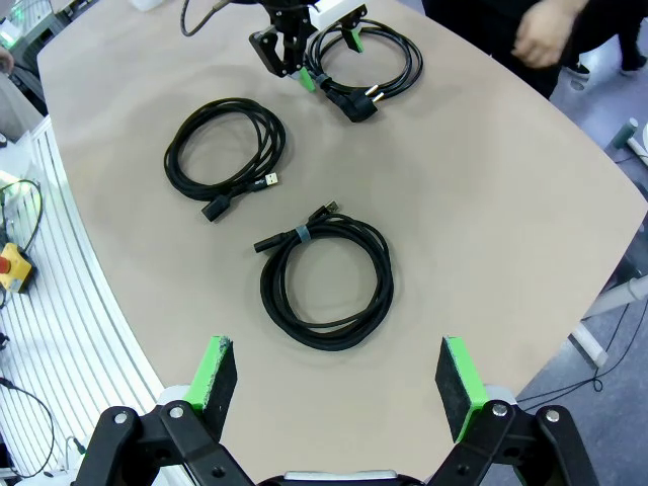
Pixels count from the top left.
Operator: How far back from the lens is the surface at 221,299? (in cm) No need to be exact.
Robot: 38
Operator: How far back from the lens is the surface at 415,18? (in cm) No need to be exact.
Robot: 48
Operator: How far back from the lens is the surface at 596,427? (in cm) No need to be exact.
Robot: 97
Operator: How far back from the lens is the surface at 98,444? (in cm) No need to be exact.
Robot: 7
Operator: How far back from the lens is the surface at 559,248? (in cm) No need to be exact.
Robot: 35
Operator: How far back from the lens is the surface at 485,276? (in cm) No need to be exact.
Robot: 35
